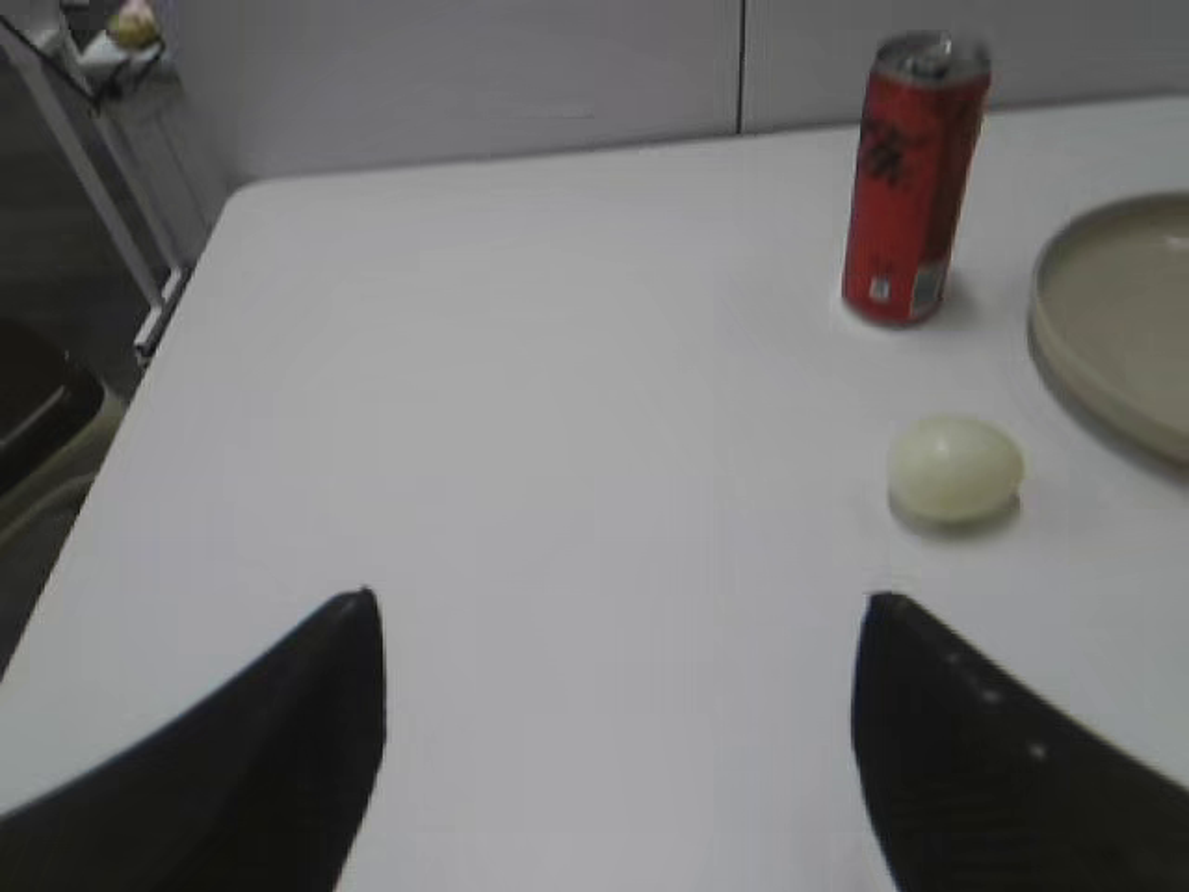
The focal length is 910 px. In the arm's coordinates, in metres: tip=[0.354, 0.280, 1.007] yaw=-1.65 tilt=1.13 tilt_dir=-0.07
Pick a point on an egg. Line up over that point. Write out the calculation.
Egg: at (955, 467)
Going straight down, the gripper lands: below the image
Offset right in the image ≈ 0.149 m
Offset up in the image ≈ 0.205 m
Image right, in the arm's axes = (cos(yaw), sin(yaw)) = (cos(-1.65), sin(-1.65)) = (-0.079, -0.997)
Image up, in the arm's axes = (-sin(yaw), cos(yaw)) = (0.997, -0.079)
Move = offset right × image right + offset up × image up = 0.149 × (-0.079, -0.997) + 0.205 × (0.997, -0.079) = (0.193, -0.165) m
Target = tip + move = (0.354, 0.280) + (0.193, -0.165) = (0.547, 0.115) m
Distance to move = √(0.193² + (-0.165)²) = 0.254 m
Lined up to begin with (within 0.02 m)? 0.254 ≥ 0.02, so no
